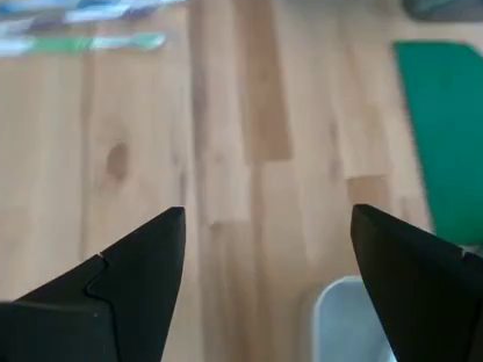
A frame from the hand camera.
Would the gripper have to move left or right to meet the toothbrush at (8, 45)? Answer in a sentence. With the gripper as reference, the toothbrush at (8, 45) sits to the left.
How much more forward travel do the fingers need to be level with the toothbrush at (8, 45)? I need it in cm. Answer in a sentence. The forward distance from the fingertips along the approach axis to the toothbrush at (8, 45) is 26.2 centimeters.
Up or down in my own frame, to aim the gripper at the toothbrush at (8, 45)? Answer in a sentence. For pointing at the toothbrush at (8, 45), the required vertical shift in gripper coordinates is up.
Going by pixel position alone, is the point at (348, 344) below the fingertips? Yes.
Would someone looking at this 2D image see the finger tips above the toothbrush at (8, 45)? No.
